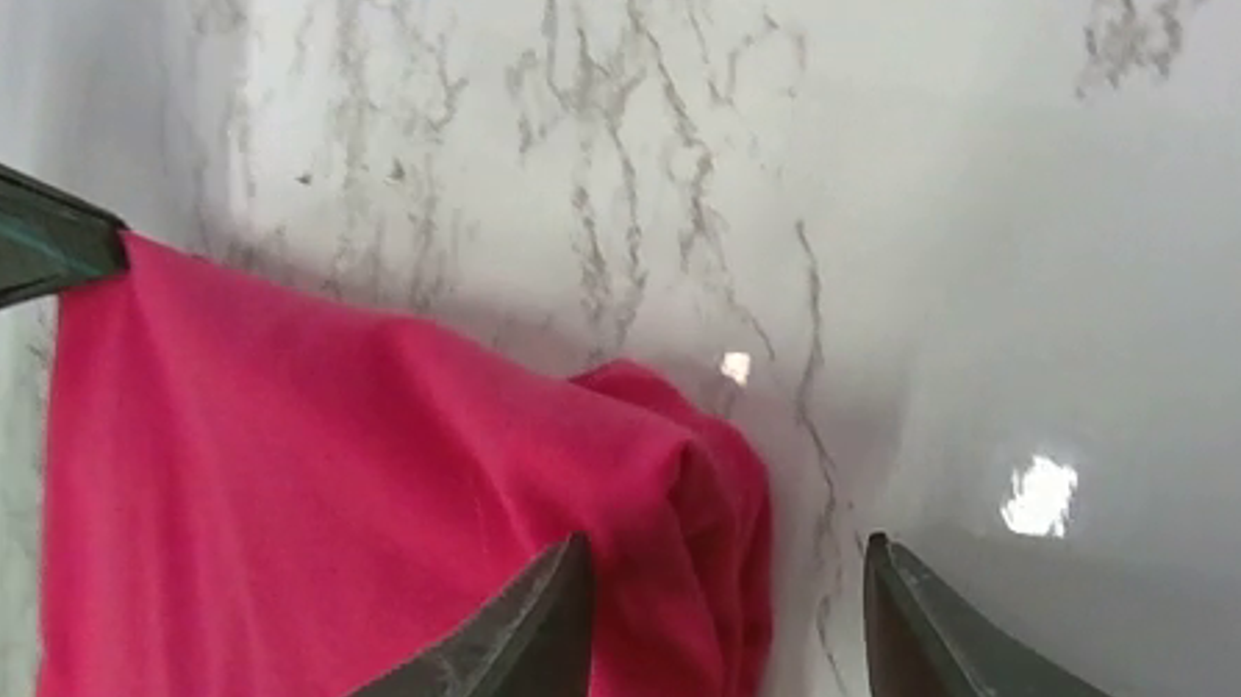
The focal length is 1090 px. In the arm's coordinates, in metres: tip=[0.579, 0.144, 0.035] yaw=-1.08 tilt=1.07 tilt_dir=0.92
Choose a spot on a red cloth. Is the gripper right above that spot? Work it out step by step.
Red cloth: pixel (292, 487)
Spot straight below the gripper: (801, 565)
Error right in the picture ≈ -0.112 m
Error up in the picture ≈ 0.012 m
Picture right, in the arm's axes = (cos(yaw), sin(yaw)) = (cos(-1.08), sin(-1.08)) = (0.471, -0.882)
Picture up, in the arm's axes = (-sin(yaw), cos(yaw)) = (0.882, 0.471)
Move = error right × picture right + error up × picture up = -0.112 × (0.471, -0.882) + 0.012 × (0.882, 0.471) = (-0.042, 0.104) m
New position = tip + move = (0.579, 0.144) + (-0.042, 0.104) = (0.537, 0.248) m
Distance to move = √((-0.042)² + 0.104²) = 0.112 m
Lined up (within 0.02 m)? 0.112 ≥ 0.02, so no
